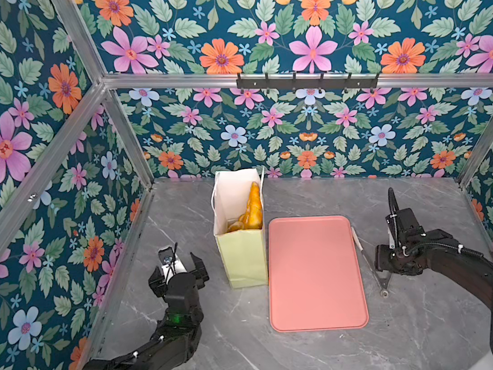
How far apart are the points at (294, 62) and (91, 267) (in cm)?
82.0
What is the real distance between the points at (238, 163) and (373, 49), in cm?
58.5
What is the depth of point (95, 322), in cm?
95.4
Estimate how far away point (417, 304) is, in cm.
92.7
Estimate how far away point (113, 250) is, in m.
1.069
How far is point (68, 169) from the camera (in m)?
0.848
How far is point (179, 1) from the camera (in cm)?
79.8
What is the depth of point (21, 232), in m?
0.711
